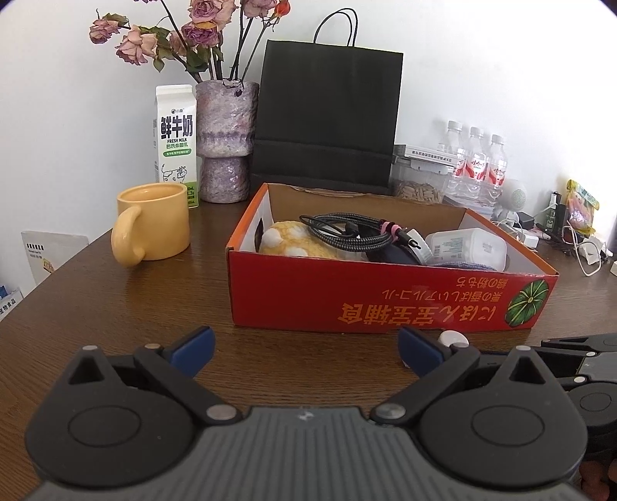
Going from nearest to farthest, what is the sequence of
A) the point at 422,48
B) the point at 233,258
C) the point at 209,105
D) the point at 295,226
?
the point at 233,258 < the point at 295,226 < the point at 209,105 < the point at 422,48

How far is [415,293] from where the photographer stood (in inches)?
8.41

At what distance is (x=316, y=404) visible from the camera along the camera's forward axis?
0.555ft

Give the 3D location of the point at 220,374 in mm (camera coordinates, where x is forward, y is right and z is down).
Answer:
(184, -60, 82)

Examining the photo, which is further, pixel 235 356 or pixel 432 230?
pixel 432 230

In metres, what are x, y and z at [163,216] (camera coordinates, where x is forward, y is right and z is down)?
(0.300, -0.164, -0.047)

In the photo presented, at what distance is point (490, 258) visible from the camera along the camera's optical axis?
25.4cm

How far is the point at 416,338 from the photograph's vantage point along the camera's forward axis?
116 millimetres

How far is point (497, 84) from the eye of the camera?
494 mm

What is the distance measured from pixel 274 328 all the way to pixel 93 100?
2.532 ft

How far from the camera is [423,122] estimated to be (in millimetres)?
556

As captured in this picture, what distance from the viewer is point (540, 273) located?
9.55 inches

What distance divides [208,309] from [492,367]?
0.229 m

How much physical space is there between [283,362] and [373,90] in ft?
1.509

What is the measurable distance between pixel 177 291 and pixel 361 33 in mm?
607

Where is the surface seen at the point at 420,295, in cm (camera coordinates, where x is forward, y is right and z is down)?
(21.5, 9.1, 3.0)

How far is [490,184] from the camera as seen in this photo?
0.558 meters

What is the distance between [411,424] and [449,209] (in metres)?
0.426

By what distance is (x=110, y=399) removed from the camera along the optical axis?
5.3 centimetres

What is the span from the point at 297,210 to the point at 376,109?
0.787 ft

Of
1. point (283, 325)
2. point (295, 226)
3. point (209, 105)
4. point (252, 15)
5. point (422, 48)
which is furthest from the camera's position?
point (422, 48)

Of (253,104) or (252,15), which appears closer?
(252,15)

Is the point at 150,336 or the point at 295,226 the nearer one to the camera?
the point at 150,336
